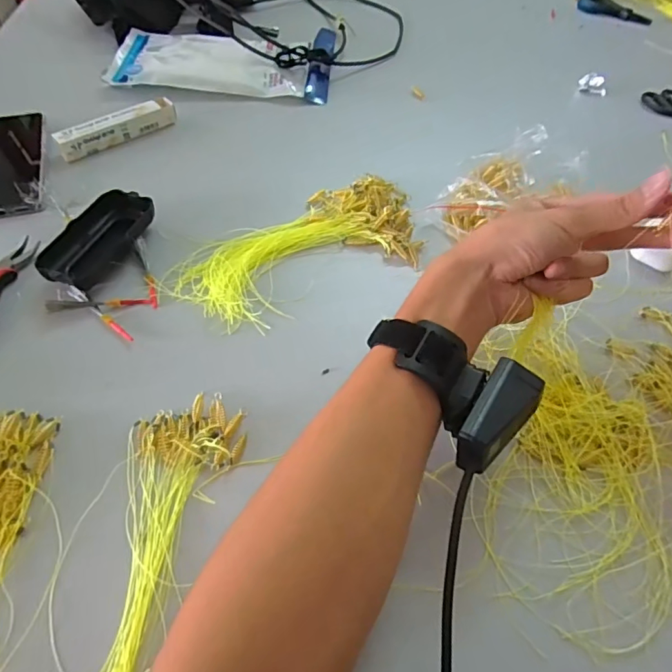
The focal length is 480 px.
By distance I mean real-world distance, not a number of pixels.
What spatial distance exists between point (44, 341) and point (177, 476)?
161mm

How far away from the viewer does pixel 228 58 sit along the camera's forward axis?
606 mm

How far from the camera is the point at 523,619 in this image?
273 millimetres

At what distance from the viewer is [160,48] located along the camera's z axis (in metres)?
0.617

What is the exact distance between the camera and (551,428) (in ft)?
1.093

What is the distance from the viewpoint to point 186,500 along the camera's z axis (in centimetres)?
30.4

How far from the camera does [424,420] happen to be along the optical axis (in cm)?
26.8

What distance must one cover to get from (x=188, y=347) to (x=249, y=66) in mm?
416

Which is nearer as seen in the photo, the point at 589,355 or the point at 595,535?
the point at 595,535

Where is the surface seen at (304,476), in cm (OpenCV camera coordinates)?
(-1.5, 6.8, 23.0)

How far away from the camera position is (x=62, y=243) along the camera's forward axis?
40.6 centimetres

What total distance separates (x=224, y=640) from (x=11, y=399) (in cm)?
24.7

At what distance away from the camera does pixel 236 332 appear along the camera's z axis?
384mm

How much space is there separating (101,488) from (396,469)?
187 millimetres

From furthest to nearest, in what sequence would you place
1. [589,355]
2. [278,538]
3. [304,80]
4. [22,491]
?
[304,80]
[589,355]
[22,491]
[278,538]

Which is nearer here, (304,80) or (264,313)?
(264,313)

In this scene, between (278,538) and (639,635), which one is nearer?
(278,538)

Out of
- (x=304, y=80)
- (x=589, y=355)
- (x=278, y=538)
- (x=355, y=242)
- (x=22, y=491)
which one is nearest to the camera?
(x=278, y=538)

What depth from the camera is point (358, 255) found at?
44.4 cm

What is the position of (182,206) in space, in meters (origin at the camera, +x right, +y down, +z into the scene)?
(-0.192, -0.162, 0.600)

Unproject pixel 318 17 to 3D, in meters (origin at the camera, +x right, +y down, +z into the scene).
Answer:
(-0.026, -0.490, 0.737)

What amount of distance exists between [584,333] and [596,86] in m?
0.429

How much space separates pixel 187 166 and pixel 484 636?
0.558 m
